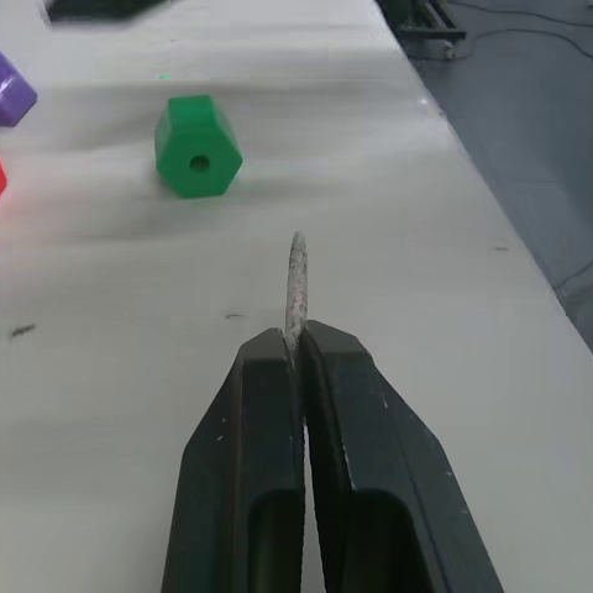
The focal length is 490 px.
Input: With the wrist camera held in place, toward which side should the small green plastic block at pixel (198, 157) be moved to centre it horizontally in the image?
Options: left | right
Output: right
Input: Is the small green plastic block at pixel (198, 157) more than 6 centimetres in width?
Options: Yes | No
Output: No
